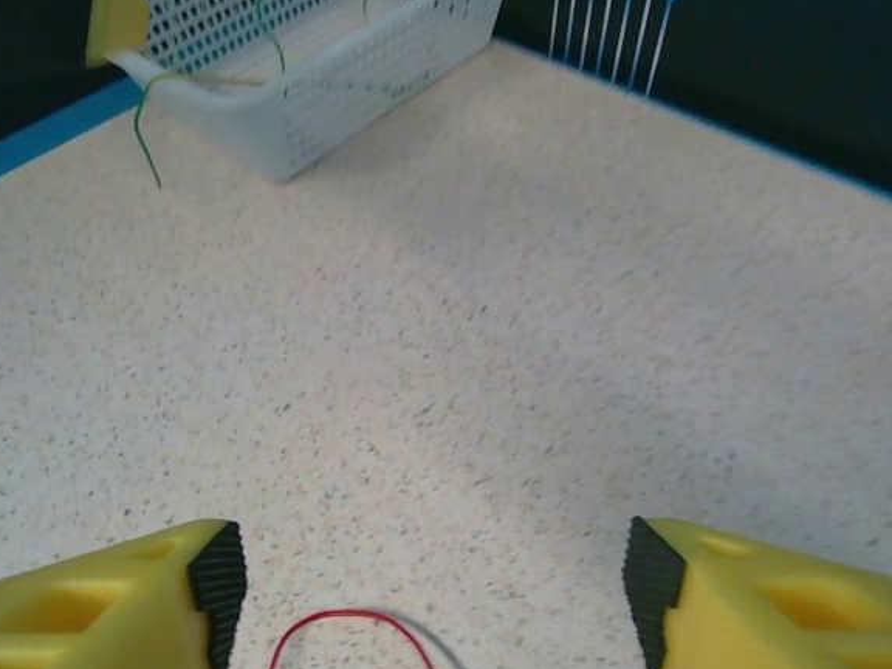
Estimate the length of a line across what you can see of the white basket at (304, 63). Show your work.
True size ≈ 28.7 cm
Endpoints: (118, 63), (457, 63)
Size in pixels = 457 - 118 = 339 px
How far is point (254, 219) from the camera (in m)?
0.48
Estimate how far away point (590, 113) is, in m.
0.52
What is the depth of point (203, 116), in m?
0.43
